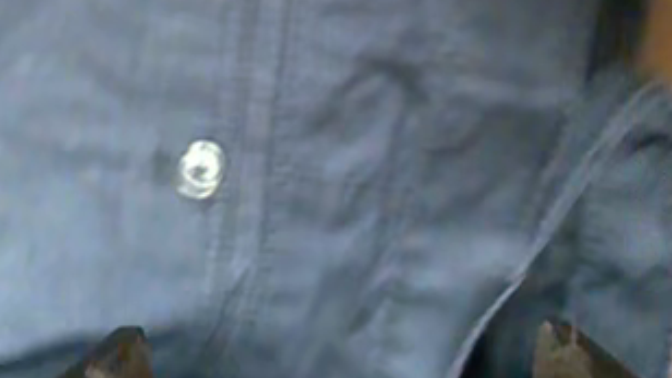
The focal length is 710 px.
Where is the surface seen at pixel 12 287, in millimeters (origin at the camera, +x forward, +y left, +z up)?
(259, 117, -35)

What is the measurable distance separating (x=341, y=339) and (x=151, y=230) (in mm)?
75

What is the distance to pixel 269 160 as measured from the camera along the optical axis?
238 millimetres

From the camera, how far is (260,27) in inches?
9.12

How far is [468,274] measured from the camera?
23.0 centimetres

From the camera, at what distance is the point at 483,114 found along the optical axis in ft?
0.737

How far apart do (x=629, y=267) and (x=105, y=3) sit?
0.193 meters

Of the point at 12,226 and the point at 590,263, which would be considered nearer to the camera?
the point at 590,263

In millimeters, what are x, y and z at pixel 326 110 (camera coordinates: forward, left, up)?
(233, 3, 26)

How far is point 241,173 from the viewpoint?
24.0 cm

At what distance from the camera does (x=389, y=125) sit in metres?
0.231

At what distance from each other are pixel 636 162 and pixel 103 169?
0.176m

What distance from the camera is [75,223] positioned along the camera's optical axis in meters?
0.252

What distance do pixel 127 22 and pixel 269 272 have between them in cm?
9.8

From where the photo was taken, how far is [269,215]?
0.240 meters

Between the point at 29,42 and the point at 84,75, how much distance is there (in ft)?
0.080

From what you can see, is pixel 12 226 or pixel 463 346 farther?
pixel 12 226

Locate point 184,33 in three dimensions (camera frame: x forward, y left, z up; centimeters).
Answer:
(23.7, 5.2, 5.3)

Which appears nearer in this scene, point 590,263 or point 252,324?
point 590,263

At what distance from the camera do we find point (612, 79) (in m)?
0.216

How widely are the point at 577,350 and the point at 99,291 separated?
0.203 metres
